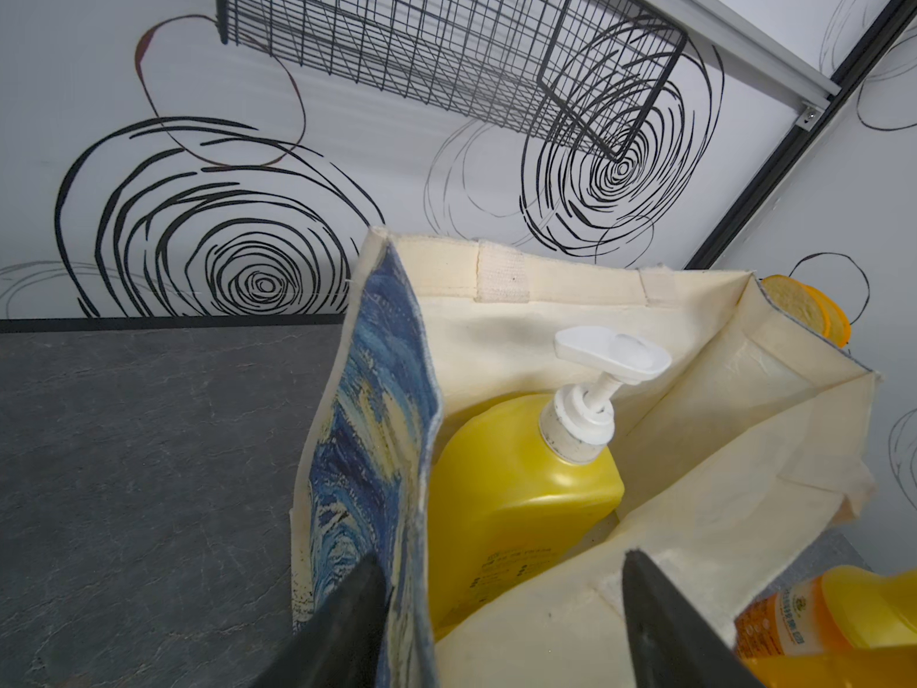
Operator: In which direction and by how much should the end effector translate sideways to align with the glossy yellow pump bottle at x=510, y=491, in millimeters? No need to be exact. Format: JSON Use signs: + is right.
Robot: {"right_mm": 4}
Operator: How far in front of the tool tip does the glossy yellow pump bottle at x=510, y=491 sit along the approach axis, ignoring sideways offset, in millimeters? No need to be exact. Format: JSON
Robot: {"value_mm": 83}
